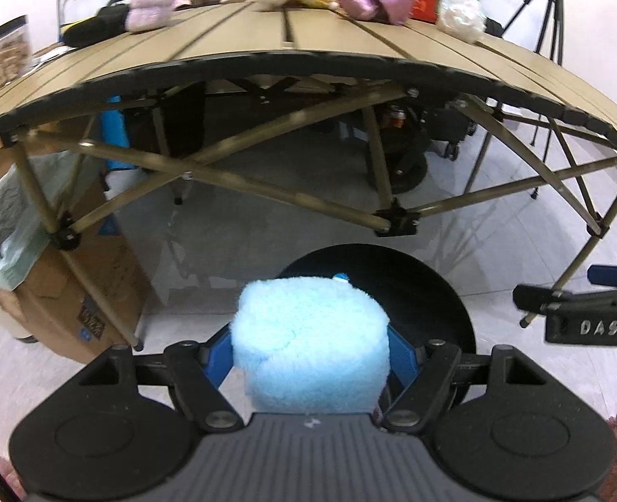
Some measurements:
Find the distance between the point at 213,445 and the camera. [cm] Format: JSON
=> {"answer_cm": 5.0}
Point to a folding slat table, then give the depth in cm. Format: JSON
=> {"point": [315, 43], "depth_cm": 13.8}
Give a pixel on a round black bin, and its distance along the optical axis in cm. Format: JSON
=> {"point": [420, 289], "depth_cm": 34.4}
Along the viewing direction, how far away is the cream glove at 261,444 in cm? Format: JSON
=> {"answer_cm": null}
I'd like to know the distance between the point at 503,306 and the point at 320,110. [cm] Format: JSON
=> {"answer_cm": 63.6}
